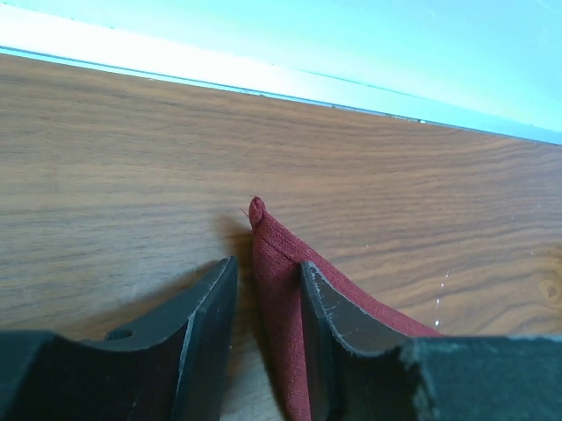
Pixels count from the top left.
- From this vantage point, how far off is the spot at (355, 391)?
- 0.052 m
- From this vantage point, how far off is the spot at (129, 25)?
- 0.155 m
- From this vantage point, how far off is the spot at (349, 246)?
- 0.195 m
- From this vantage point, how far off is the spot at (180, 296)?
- 0.102 m
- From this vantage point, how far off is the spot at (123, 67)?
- 0.153 m
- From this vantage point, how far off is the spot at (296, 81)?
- 0.207 m
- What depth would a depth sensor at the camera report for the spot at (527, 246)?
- 0.309 m
